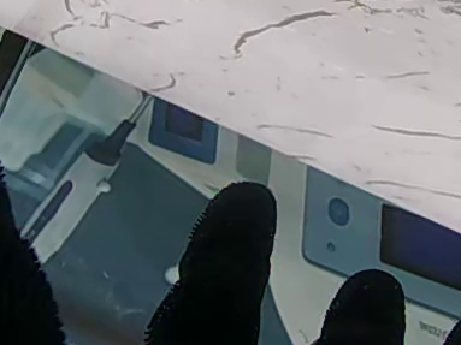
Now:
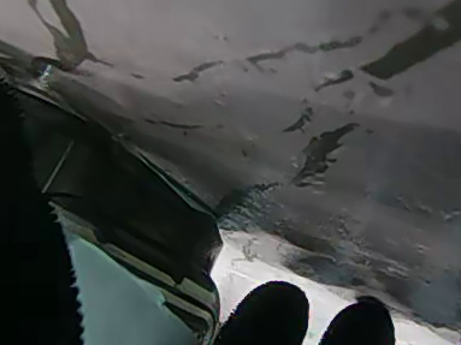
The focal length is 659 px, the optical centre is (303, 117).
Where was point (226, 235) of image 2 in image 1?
out of view
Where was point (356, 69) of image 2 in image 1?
out of view
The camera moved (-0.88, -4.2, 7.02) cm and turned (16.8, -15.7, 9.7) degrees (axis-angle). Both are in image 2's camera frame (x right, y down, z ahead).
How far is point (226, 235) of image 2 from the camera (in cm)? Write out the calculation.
In image 1: out of view, so can't triangulate
Estimated depth ≈ 17.5 cm
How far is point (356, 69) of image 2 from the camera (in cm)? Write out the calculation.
In image 1: out of view, so can't triangulate
Estimated depth ≈ 6.5 cm
